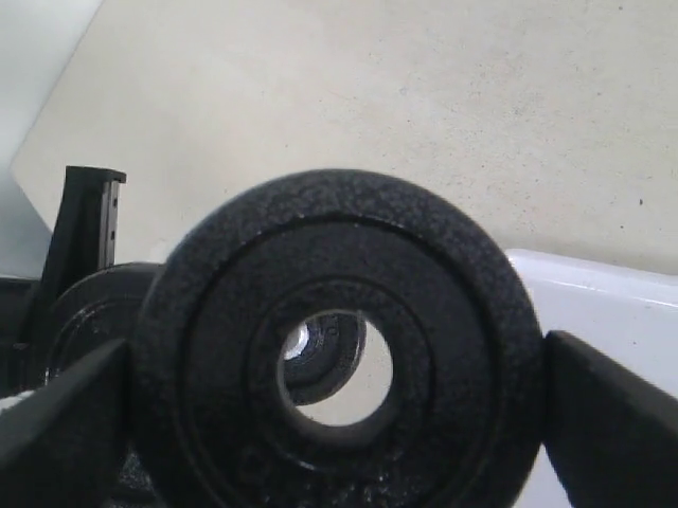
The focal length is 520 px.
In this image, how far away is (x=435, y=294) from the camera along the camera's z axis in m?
0.10

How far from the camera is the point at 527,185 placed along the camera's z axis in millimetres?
373

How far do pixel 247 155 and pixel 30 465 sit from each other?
0.48 metres

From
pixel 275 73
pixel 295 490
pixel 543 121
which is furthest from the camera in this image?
pixel 275 73

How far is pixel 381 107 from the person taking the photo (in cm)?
45.9

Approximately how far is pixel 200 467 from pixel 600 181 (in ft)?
1.08

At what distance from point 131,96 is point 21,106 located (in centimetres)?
22.4

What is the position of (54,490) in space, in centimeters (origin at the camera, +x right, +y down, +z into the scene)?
(-4.1, 3.8, 7.7)

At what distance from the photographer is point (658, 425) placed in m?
0.08

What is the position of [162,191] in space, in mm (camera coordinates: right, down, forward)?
(-199, -47, 596)

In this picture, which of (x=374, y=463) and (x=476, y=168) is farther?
(x=476, y=168)

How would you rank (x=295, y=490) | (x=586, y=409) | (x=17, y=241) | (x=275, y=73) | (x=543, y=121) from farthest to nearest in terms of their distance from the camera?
1. (x=17, y=241)
2. (x=275, y=73)
3. (x=543, y=121)
4. (x=586, y=409)
5. (x=295, y=490)

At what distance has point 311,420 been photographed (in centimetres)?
8.1

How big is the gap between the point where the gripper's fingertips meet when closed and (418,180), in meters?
0.32

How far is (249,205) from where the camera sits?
0.323 ft

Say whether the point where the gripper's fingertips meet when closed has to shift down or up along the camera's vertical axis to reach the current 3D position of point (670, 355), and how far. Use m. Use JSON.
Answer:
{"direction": "down", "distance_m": 0.037}

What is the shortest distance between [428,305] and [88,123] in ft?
2.42

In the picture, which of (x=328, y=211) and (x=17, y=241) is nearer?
(x=328, y=211)

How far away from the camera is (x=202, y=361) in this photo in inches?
3.90

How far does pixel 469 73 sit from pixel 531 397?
1.190ft

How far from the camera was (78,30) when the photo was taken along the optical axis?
2.568 ft

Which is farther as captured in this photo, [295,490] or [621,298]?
[621,298]

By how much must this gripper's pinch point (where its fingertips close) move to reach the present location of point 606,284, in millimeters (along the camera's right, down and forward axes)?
(166, -1, 208)

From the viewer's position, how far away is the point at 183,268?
9.8cm

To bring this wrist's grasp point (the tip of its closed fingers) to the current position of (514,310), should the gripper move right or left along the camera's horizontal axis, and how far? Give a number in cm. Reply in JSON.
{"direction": "right", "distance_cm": 3.3}

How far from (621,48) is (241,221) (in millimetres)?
362

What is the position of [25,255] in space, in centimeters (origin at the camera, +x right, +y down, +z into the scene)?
(-48.5, 3.6, 82.1)
